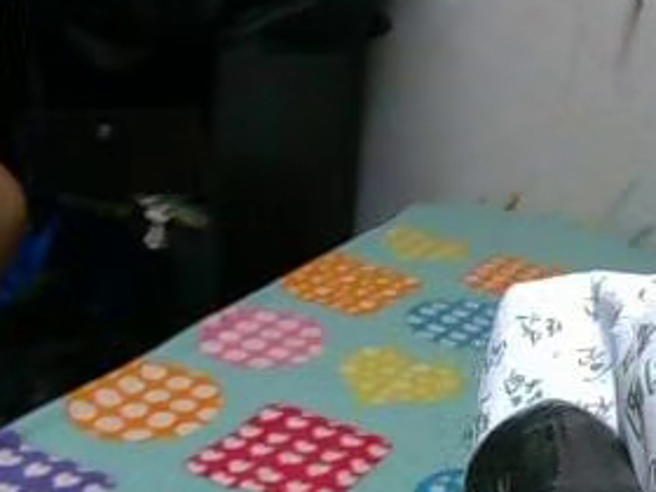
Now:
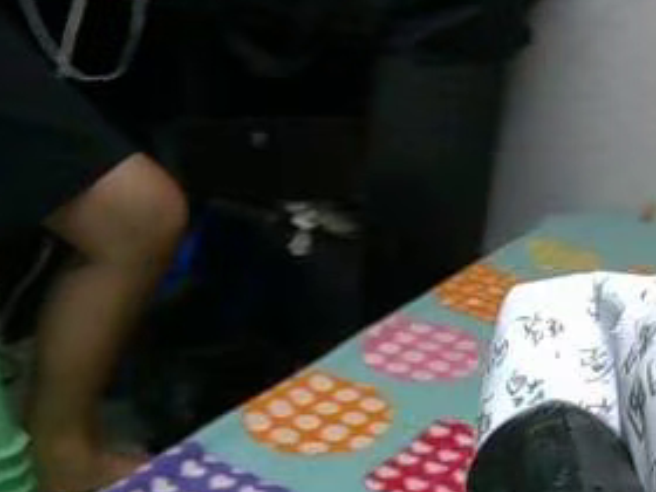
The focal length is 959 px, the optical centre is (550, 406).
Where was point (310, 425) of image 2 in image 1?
[136, 413]
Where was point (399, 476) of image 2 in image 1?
[222, 459]
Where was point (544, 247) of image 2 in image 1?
[404, 236]
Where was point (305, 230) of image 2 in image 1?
[159, 224]
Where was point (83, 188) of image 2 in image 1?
out of view
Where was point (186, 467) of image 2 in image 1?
out of view
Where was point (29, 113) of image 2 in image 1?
out of view
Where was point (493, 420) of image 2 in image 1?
on the gripper
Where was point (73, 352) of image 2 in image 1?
out of view
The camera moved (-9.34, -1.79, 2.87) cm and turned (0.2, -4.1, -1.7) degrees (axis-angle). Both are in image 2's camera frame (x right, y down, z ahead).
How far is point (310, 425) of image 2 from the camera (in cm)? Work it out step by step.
In image 1: (136, 413)
Lens distortion: small
With the camera's turn undone = (136, 413) rotated by (-0.2, 4.1, 1.7) degrees = (215, 405)
Disparity in x = 215 - 310 = -95 px
Pixels from centre = 215 - 550 = -335 px
Depth = (focal length * move right - pixels from centre * move ahead) / disparity = (959 * (-9.34) - (-335) * 2.87) / (-95) = (-8957.06 - (-961.45)) / (-95) = -7995.61 / (-95) = 84.2 cm
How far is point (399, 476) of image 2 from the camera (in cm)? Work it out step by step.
In image 1: (222, 459)
Lens distortion: small
With the camera's turn undone = (222, 459) rotated by (-0.2, 4.1, 1.7) degrees = (295, 453)
Disparity in x = 295 - 399 = -104 px
Pixels from centre = 295 - 550 = -255 px
Depth = (focal length * move right - pixels from centre * move ahead) / disparity = (959 * (-9.34) - (-255) * 2.87) / (-104) = (-8957.06 - (-731.85)) / (-104) = -8225.21 / (-104) = 79.1 cm
